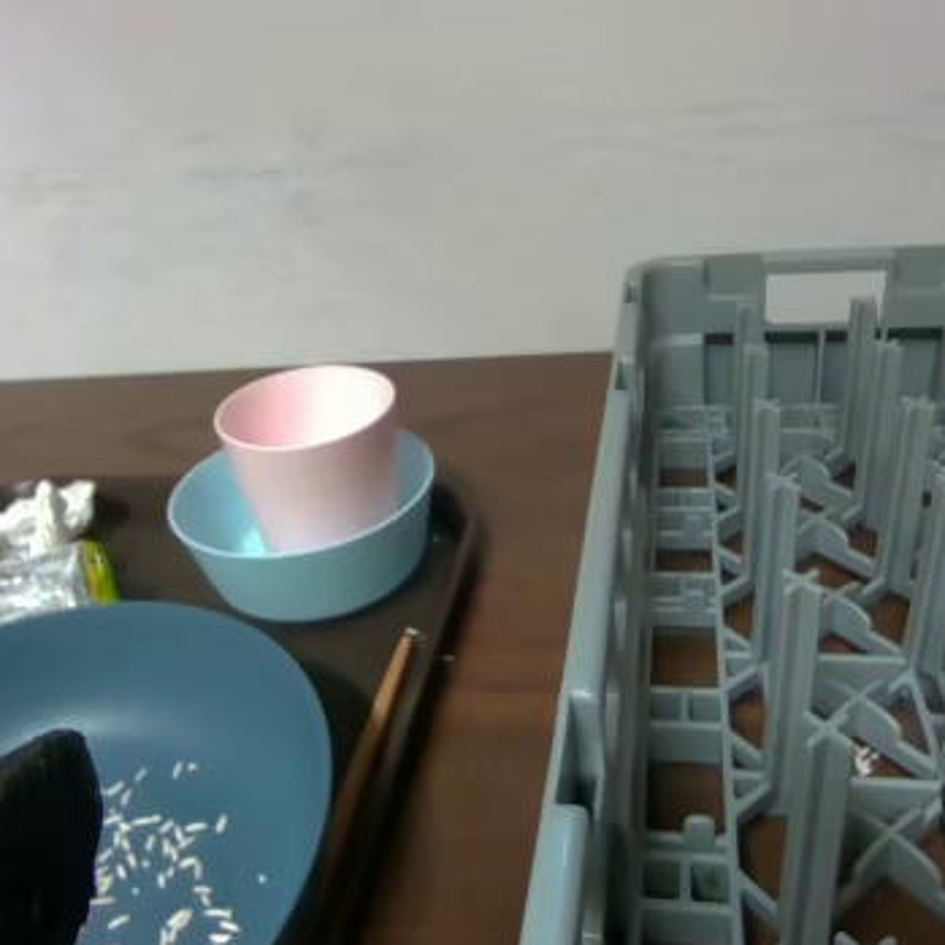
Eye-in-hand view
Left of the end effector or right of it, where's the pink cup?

left

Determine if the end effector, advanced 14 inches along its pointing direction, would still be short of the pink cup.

no

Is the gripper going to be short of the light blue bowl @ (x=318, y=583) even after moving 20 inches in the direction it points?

no

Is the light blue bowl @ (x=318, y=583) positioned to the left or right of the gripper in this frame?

left

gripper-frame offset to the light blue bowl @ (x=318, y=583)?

left: 3.2 inches, down: 4.6 inches and forward: 9.4 inches

